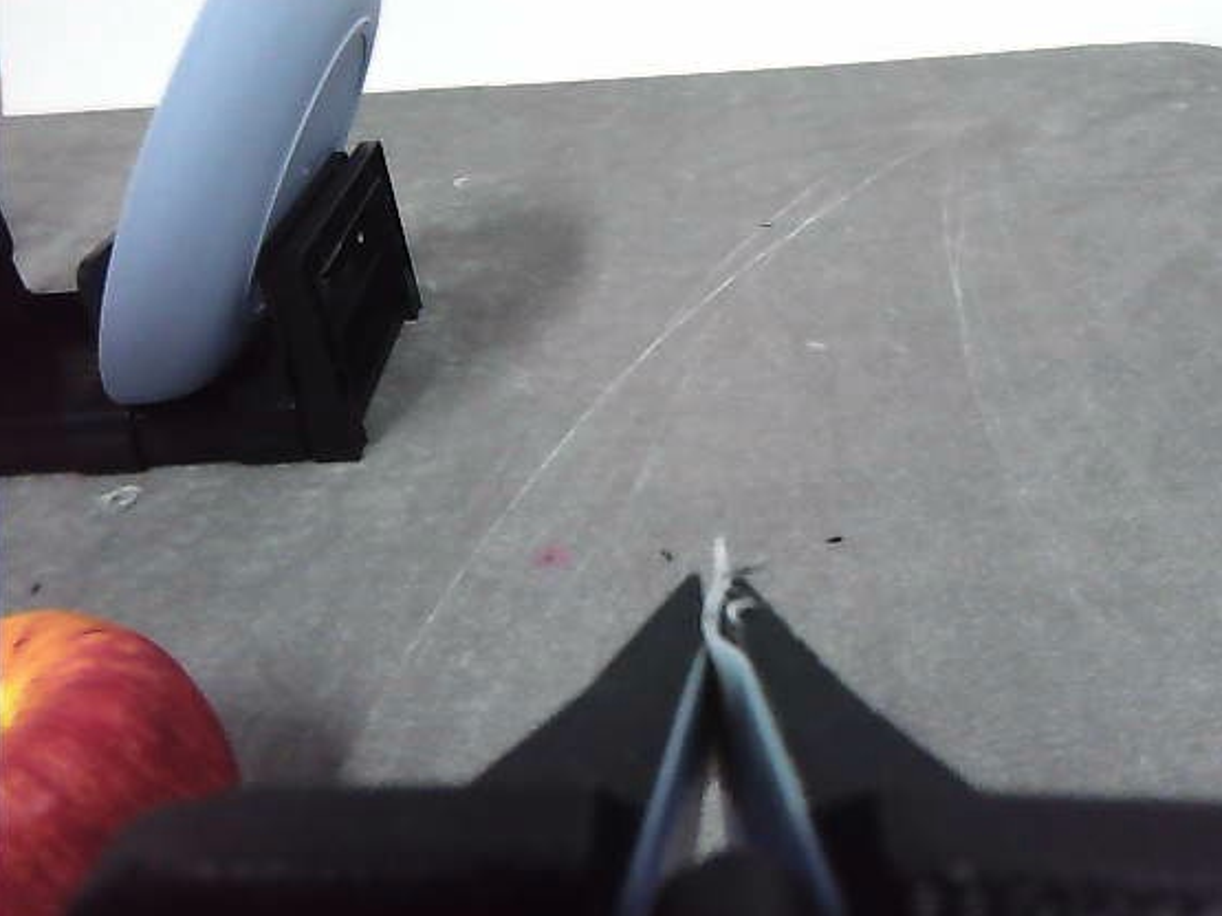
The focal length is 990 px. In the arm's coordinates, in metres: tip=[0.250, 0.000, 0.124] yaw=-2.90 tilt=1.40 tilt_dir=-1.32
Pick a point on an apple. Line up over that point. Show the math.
Apple: at (95, 765)
Spot straight below the gripper: below the picture
Gap right in the picture ~ -0.116 m
Gap up in the picture ~ 0.022 m
Picture right, in the arm's axes = (cos(yaw), sin(yaw)) = (cos(-2.90), sin(-2.90)) = (-0.971, -0.239)
Picture up, in the arm's axes = (-sin(yaw), cos(yaw)) = (0.239, -0.971)
Move = gap right * picture right + gap up * picture up = -0.116 * (-0.971, -0.239) + 0.022 * (0.239, -0.971) = (0.118, 0.006) m
New position = tip + move = (0.250, 0.000) + (0.118, 0.006) = (0.368, 0.006) m
Length of the move = sqrt(0.118**2 + 0.006**2) = 0.118 m
Lined up before moving (within 0.02 m)? 0.118 >= 0.02, so no
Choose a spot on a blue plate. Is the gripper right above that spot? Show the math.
Blue plate: at (227, 170)
Spot straight below the gripper: below the picture
Gap right in the picture ~ -0.136 m
Gap up in the picture ~ 0.170 m
Picture right, in the arm's axes = (cos(yaw), sin(yaw)) = (cos(-2.90), sin(-2.90)) = (-0.971, -0.239)
Picture up, in the arm's axes = (-sin(yaw), cos(yaw)) = (0.239, -0.971)
Move = gap right * picture right + gap up * picture up = -0.136 * (-0.971, -0.239) + 0.170 * (0.239, -0.971) = (0.173, -0.133) m
New position = tip + move = (0.250, 0.000) + (0.173, -0.133) = (0.423, -0.133) m
Length of the move = sqrt(0.173**2 + (-0.133)**2) = 0.218 m
Lined up (within 0.02 m)? 0.218 >= 0.02, so no
